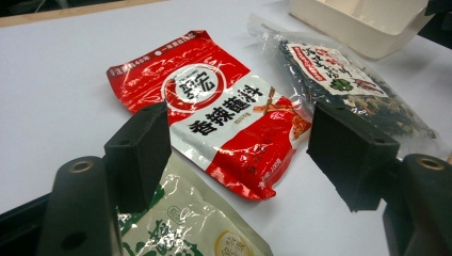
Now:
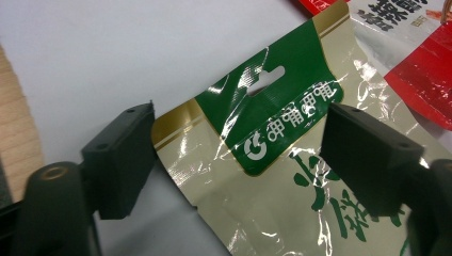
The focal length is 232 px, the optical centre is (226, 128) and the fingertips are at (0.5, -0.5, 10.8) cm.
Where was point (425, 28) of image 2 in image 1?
[243, 123]
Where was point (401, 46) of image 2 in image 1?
[216, 143]
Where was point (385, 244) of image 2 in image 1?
out of view
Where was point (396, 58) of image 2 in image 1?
[212, 152]
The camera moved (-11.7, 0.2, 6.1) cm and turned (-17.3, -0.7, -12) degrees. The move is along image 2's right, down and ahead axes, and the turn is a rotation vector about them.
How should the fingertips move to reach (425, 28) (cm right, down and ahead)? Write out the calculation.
Same point in image 1: (243, 123)
Lens distortion: small
Corrected for the turn = (243, 123) rotated by (17.3, 0.7, 12) degrees = (255, 55)
Disparity in x = 255 - 425 = -170 px
Pixels from centre = 255 - 226 = 29 px
Depth = (focal length · move right - pixels from centre · move ahead) / disparity = (232 · (-11.7) - 29 · 6.1) / (-170) = (-2714.4 - 176.9) / (-170) = -2891.3 / (-170) = 17.0 cm
Right of the camera ≈ 14.8 cm
Down from the camera ≈ -7.4 cm
From the fingertips = (right, down, depth) - fingertips = (14.8, -7.4, 17.0) - (0.5, -0.5, 10.8) = (14.3, -6.9, 6.2) cm
Would closing now pinch that exact spot? no
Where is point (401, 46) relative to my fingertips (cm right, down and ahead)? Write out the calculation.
Same point in image 1: (216, 143)
Lens distortion: small
Corrected for the turn = (216, 143) rotated by (17.3, 0.7, 12) degrees = (223, 70)
Disparity in x = 223 - 401 = -178 px
Pixels from centre = 223 - 226 = -3 px
Depth = (focal length · move right - pixels from centre · move ahead) / disparity = (232 · (-11.7) - (-3) · 6.1) / (-178) = (-2714.4 - (-18.3)) / (-178) = -2696.1 / (-178) = 15.1 cm
Right of the camera = (x - centre x) · depth / focal length = (401 - 226) · 15.1 / 232 = 11.4 cm
Down from the camera = (y - centre y) · depth / focal length = (46 - 128) · 15.1 / 232 = -5.3 cm
From the fingertips = (right, down, depth) - fingertips = (11.4, -5.3, 15.1) - (0.5, -0.5, 10.8) = (10.9, -4.8, 4.3) cm
Would closing now pinch that exact spot? no
